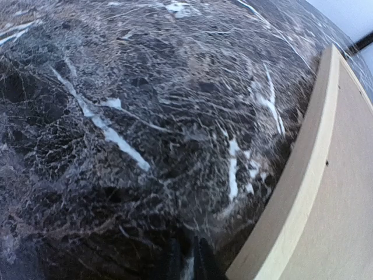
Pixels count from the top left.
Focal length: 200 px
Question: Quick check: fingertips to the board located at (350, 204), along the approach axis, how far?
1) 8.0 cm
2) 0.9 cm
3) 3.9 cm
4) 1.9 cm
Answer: 3)

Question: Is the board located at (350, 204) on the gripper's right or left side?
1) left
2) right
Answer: 2)

